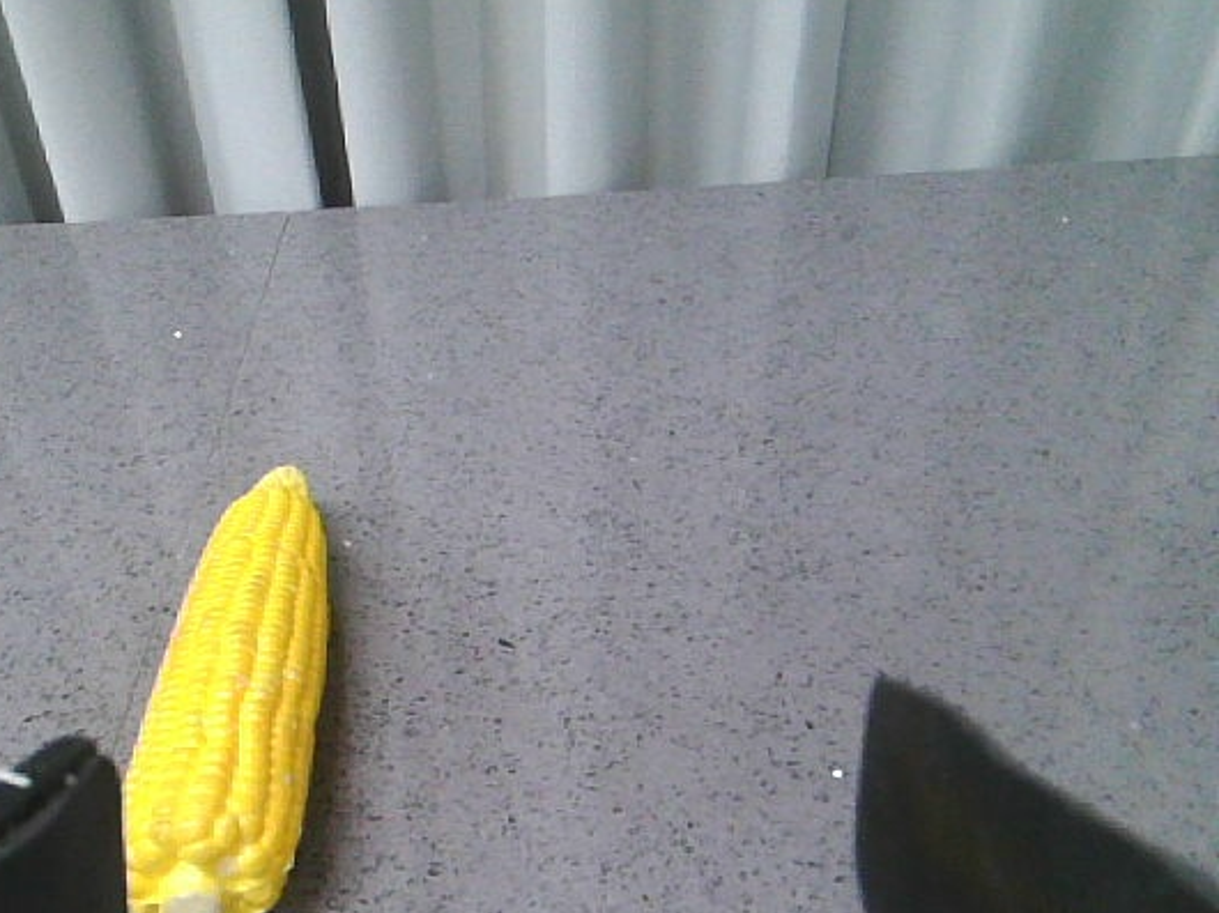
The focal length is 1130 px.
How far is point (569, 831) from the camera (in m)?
0.322
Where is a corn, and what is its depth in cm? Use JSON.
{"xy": [235, 700], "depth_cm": 30.3}
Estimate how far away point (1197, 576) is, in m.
0.385
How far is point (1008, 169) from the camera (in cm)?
64.3
